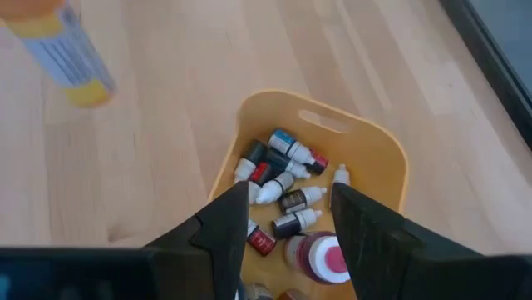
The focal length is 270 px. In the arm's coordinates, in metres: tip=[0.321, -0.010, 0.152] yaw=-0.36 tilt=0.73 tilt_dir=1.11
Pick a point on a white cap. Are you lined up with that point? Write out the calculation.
White cap: at (326, 257)
Spot straight below the gripper: (263, 228)
Error right in the image ≈ 0.035 m
Error up in the image ≈ -0.024 m
Image right, in the arm's axes = (cos(yaw), sin(yaw)) = (cos(-0.36), sin(-0.36)) = (0.936, -0.352)
Image up, in the arm's axes = (-sin(yaw), cos(yaw)) = (0.352, 0.936)
Move = error right × image right + error up × image up = 0.035 × (0.936, -0.352) + (-0.024) × (0.352, 0.936) = (0.024, -0.035) m
Goal = tip + move = (0.321, -0.010) + (0.024, -0.035) = (0.345, -0.045) m
Length of the move = √(0.024² + (-0.035)²) = 0.042 m
Lined up (within 0.02 m)? 0.042 ≥ 0.02, so no
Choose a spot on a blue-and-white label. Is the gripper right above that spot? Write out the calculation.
Blue-and-white label: at (281, 141)
Spot straight below the gripper: (263, 228)
Error right in the image ≈ 0.016 m
Error up in the image ≈ 0.079 m
Image right, in the arm's axes = (cos(yaw), sin(yaw)) = (cos(-0.36), sin(-0.36)) = (0.936, -0.352)
Image up, in the arm's axes = (-sin(yaw), cos(yaw)) = (0.352, 0.936)
Move = error right × image right + error up × image up = 0.016 × (0.936, -0.352) + 0.079 × (0.352, 0.936) = (0.043, 0.068) m
Goal = tip + move = (0.321, -0.010) + (0.043, 0.068) = (0.364, 0.058) m
Length of the move = √(0.043² + 0.068²) = 0.080 m
Lined up (within 0.02 m)? 0.080 ≥ 0.02, so no
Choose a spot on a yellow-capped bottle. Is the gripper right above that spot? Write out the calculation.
Yellow-capped bottle: at (41, 20)
Spot straight below the gripper: (263, 228)
Error right in the image ≈ -0.136 m
Error up in the image ≈ 0.100 m
Image right, in the arm's axes = (cos(yaw), sin(yaw)) = (cos(-0.36), sin(-0.36)) = (0.936, -0.352)
Image up, in the arm's axes = (-sin(yaw), cos(yaw)) = (0.352, 0.936)
Move = error right × image right + error up × image up = -0.136 × (0.936, -0.352) + 0.100 × (0.352, 0.936) = (-0.092, 0.141) m
Goal = tip + move = (0.321, -0.010) + (-0.092, 0.141) = (0.229, 0.131) m
Length of the move = √((-0.092)² + 0.141²) = 0.168 m
Lined up (within 0.02 m)? 0.168 ≥ 0.02, so no
